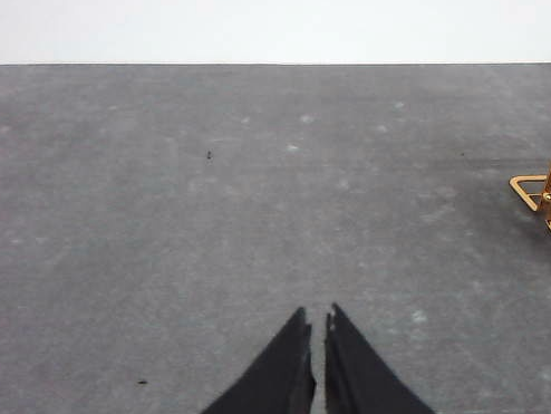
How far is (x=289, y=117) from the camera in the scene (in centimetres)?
55.5

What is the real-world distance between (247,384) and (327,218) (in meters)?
0.30

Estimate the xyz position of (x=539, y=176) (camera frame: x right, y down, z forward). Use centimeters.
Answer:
(22.8, -2.6, 42.3)

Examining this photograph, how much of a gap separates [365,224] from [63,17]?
0.55 meters

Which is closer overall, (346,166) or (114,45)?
(346,166)

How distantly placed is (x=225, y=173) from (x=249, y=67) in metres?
0.31

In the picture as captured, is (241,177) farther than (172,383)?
Yes

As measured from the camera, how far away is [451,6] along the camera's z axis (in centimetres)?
67.4

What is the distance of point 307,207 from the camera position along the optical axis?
0.40 metres

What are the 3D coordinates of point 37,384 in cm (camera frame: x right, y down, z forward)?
(-11.7, 8.8, 26.3)

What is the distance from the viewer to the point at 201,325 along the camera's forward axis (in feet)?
0.96

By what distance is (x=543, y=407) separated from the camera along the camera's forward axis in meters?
0.24

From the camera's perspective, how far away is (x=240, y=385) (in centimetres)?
8.8

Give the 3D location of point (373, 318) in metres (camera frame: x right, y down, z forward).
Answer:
(0.057, 0.065, 0.292)

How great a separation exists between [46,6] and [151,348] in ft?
1.91

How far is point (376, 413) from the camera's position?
3.07 inches

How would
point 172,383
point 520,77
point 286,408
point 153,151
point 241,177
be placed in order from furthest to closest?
point 520,77 → point 153,151 → point 241,177 → point 172,383 → point 286,408

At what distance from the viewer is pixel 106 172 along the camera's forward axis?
0.45 m

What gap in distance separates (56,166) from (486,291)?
14.54 inches

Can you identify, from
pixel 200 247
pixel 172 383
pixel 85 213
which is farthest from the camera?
pixel 85 213

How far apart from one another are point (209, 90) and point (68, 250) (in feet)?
1.07

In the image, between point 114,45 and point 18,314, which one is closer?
point 18,314

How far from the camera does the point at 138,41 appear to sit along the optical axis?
28.07 inches
